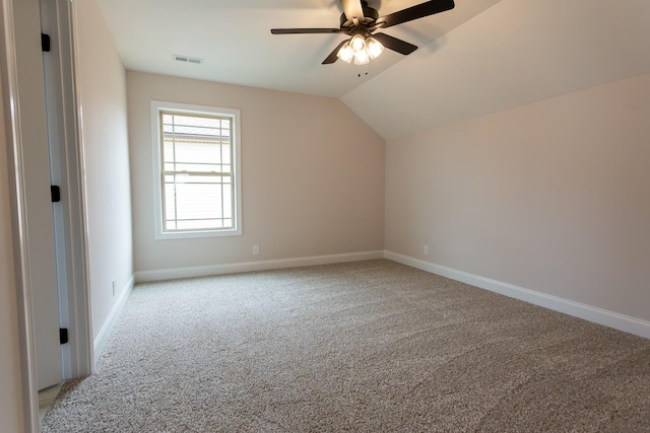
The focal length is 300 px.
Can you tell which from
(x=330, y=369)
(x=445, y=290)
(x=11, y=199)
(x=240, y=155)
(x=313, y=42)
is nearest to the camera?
(x=11, y=199)

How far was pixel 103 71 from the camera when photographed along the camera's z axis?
259 centimetres

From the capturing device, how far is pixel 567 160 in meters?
2.88

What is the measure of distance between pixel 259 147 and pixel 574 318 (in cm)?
415

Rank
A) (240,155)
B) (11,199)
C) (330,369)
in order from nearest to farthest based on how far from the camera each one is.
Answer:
(11,199), (330,369), (240,155)

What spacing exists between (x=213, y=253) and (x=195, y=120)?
188 cm

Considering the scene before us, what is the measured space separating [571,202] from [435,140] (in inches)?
74.4

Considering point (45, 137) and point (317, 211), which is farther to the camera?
point (317, 211)

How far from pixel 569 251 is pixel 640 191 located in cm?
75

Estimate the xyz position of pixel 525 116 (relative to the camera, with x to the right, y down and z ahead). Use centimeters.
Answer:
(213, -107, 319)

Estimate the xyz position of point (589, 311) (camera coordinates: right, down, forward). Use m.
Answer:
(2.43, 0.88, 2.75)

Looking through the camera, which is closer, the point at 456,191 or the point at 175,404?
the point at 175,404

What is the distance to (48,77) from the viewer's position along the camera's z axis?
1728 millimetres

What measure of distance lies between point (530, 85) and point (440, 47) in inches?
37.8

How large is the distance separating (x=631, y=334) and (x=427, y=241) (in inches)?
91.6

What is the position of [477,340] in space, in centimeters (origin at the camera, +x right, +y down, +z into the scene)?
(121, 98, 237)

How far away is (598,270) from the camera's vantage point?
2697 millimetres

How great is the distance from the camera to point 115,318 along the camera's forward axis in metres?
2.66

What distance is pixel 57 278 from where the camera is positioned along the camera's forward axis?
1.79 meters

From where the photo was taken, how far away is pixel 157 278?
3.96m

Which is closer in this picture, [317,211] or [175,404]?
[175,404]

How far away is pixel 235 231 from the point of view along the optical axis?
171 inches

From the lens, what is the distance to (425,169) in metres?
4.48
